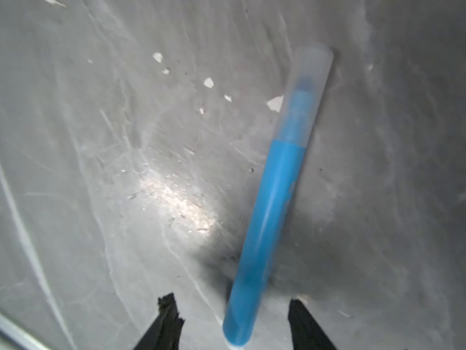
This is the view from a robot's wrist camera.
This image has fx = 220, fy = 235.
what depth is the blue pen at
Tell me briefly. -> The blue pen sits about 0.092 meters away.
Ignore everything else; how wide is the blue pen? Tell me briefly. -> Probably around 0.015 meters.
